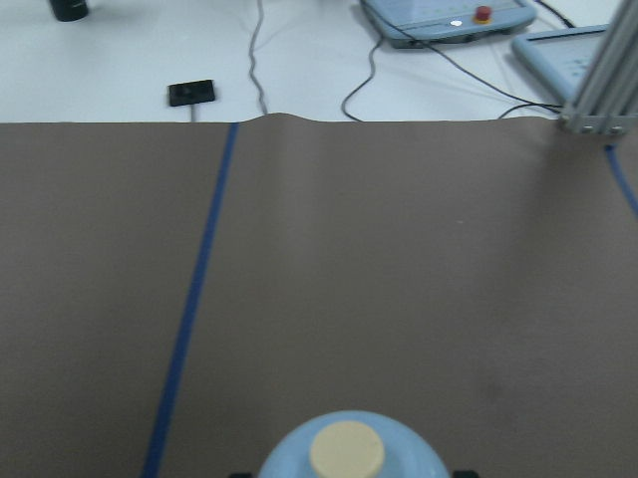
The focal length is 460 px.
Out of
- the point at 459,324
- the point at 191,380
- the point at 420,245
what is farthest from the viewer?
the point at 420,245

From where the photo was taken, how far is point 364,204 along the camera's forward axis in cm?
43.5

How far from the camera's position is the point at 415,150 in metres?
0.490

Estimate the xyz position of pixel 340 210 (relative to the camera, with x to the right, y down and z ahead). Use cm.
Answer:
(2.0, -2.8, 42.9)

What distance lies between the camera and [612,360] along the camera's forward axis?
0.333m

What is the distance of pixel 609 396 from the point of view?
0.315 metres

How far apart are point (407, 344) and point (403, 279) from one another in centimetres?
5.9

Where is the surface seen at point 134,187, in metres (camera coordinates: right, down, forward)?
(-0.178, -0.051, 0.445)

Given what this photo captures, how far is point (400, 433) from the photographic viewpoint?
150 mm

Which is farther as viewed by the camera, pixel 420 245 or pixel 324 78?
pixel 324 78

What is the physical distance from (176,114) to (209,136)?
215mm

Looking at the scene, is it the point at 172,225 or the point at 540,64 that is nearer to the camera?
the point at 172,225

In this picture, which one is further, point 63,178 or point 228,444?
point 63,178

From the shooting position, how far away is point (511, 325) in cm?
35.2

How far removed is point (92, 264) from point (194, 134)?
0.188 metres

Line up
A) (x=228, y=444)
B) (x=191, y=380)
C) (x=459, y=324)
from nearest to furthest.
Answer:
(x=228, y=444), (x=191, y=380), (x=459, y=324)

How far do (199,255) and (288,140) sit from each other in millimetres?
173

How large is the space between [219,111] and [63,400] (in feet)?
1.601

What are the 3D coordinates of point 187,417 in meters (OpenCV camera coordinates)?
(-0.085, 0.115, 0.302)

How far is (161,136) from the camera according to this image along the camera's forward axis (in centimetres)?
49.9

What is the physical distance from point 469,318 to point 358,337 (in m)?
0.088

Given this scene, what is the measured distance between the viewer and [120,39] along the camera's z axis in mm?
838

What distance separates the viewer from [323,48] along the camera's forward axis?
833 millimetres
